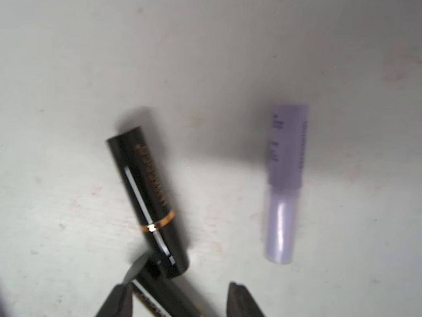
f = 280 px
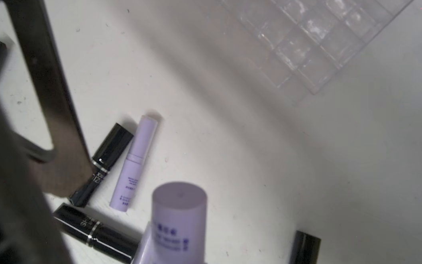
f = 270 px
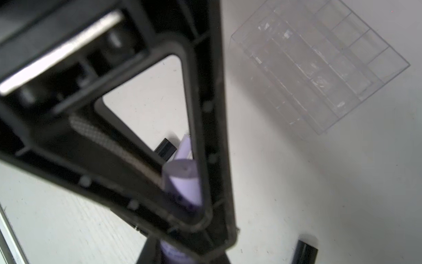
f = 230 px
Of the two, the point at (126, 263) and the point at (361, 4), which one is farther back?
the point at (361, 4)

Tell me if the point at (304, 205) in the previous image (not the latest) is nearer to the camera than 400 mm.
yep

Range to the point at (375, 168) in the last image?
305 mm

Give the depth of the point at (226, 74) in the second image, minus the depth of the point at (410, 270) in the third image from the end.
83 mm

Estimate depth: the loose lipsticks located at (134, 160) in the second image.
230 mm

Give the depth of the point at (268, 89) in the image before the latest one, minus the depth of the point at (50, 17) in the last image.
234 mm

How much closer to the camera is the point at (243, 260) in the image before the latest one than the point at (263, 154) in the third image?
52 mm

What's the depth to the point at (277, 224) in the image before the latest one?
252 mm

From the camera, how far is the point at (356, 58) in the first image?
153 mm

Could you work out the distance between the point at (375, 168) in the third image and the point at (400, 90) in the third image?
103 mm

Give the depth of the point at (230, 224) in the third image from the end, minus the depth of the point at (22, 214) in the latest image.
-91 mm

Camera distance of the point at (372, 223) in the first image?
175 mm

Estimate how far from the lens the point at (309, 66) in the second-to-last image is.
278 mm

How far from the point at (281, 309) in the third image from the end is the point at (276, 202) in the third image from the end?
66 mm

